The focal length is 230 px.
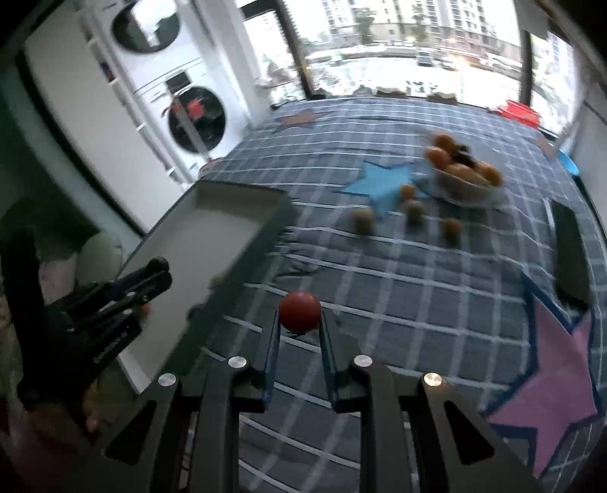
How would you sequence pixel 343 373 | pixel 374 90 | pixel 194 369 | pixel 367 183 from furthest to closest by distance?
pixel 374 90 → pixel 367 183 → pixel 194 369 → pixel 343 373

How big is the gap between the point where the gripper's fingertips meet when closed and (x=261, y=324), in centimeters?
10.0

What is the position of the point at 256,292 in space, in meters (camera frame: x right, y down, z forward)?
(-0.044, 0.035, 0.240)

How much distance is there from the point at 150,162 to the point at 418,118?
1.011 meters

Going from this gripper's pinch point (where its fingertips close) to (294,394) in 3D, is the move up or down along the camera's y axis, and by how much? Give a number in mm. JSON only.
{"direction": "down", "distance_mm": 77}

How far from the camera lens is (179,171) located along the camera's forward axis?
50.29 inches

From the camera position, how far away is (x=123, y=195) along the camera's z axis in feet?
2.454

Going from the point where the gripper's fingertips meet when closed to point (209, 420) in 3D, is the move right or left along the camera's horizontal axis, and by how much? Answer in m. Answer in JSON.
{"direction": "left", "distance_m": 0.025}

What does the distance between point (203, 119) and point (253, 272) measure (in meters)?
1.493

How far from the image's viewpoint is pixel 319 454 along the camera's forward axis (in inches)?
5.27

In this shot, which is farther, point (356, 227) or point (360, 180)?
point (360, 180)

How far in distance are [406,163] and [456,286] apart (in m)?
0.204

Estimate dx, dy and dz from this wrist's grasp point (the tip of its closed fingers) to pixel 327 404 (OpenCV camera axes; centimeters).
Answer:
(2.2, 8.0, 3.1)

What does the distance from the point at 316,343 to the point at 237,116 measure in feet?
6.307

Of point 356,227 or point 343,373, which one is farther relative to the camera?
point 356,227

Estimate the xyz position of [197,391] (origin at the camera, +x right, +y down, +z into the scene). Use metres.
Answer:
(-0.034, 0.045, 0.065)

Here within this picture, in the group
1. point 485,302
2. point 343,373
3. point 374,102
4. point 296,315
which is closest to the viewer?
point 343,373

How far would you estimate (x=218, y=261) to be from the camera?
28.2 cm

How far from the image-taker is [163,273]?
18.9 centimetres

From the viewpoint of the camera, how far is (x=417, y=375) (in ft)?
0.499

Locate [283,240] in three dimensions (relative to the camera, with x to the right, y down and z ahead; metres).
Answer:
(-0.016, -0.022, 0.274)

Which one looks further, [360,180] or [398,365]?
[360,180]

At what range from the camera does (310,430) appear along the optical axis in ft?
0.489

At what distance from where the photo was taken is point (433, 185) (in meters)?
0.240

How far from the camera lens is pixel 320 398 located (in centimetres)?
16.5

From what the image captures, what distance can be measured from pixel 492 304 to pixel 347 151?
1.019ft

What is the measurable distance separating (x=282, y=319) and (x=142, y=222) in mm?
1029
